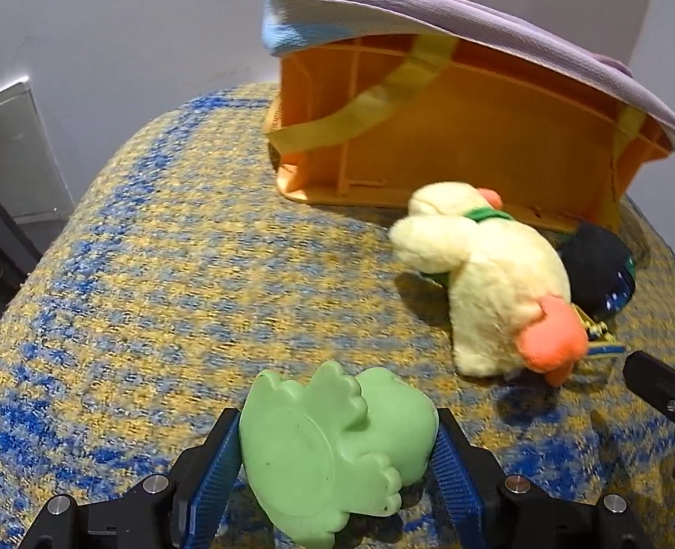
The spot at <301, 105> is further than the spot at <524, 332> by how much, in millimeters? 71
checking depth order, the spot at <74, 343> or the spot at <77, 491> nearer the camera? spot at <77, 491>
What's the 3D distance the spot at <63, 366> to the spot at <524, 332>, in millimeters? 228
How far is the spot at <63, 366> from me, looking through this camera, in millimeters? 148
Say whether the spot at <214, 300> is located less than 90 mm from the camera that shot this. No
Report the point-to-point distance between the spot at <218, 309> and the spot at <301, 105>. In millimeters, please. 128
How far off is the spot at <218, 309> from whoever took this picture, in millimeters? 177
